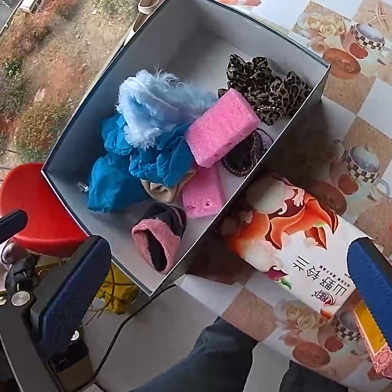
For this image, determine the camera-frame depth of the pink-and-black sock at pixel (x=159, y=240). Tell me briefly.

0.292 m.

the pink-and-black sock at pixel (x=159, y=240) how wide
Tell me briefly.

Something like 0.058 m.

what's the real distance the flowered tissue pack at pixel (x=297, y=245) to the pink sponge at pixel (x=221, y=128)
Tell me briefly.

Looks like 0.132 m.

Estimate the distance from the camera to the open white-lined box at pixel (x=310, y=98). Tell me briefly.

Approximately 0.252 m.

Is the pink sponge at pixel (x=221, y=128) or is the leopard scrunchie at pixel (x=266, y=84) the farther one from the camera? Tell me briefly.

It's the leopard scrunchie.

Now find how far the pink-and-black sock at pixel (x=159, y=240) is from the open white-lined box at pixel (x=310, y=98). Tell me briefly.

I'd say 0.212 m.

